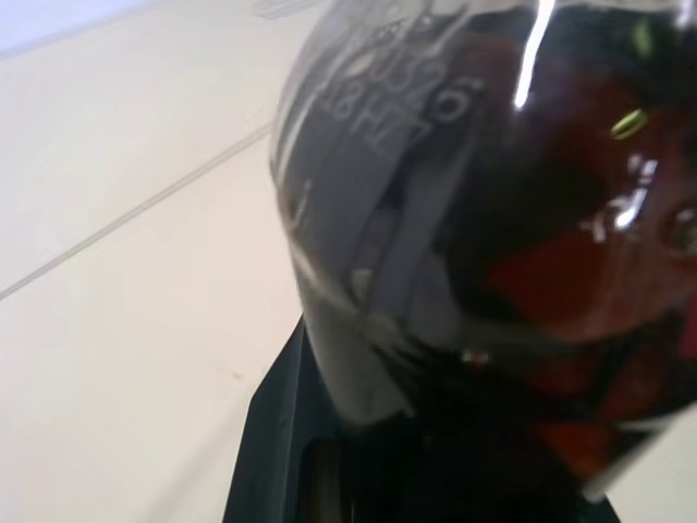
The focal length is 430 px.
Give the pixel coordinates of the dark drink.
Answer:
(490,218)

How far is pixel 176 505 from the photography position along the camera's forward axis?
159 mm

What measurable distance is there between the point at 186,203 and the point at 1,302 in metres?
0.115

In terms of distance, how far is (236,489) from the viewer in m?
0.062

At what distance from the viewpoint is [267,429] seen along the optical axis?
66 millimetres

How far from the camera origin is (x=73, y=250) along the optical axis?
258mm

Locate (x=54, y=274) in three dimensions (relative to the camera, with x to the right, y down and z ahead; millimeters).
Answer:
(-170, 6, 245)

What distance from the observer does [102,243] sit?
0.852 ft

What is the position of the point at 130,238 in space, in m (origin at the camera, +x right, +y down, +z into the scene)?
(-0.134, -0.015, 0.262)

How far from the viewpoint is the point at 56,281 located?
24.1cm

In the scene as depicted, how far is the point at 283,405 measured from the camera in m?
0.068

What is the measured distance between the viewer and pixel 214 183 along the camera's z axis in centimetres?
29.4

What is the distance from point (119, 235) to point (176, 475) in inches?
6.22
